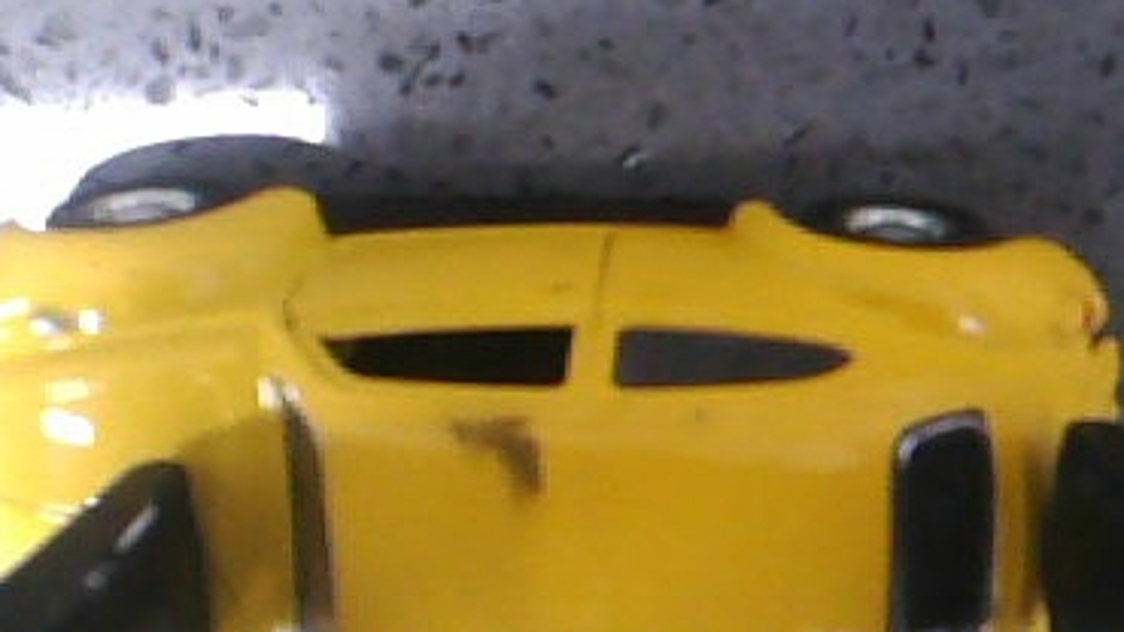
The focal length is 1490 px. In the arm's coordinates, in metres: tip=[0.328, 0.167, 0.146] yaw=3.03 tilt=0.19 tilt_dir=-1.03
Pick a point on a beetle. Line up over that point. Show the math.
Beetle: at (596, 518)
Where the gripper would land: (652, 558)
Error right in the image ≈ -0.004 m
Error up in the image ≈ 0.007 m
Image right, in the arm's axes = (cos(yaw), sin(yaw)) = (cos(3.03), sin(3.03)) = (-0.994, 0.111)
Image up, in the arm's axes = (-sin(yaw), cos(yaw)) = (-0.111, -0.994)
Move = error right × image right + error up × image up = -0.004 × (-0.994, 0.111) + 0.007 × (-0.111, -0.994) = (0.003, -0.007) m
Target = tip + move = (0.328, 0.167) + (0.003, -0.007) = (0.331, 0.160) m
Distance to move = √(0.003² + (-0.007)²) = 0.008 m
Lined up before the move (within 0.02 m)? 0.008 < 0.02, so yes
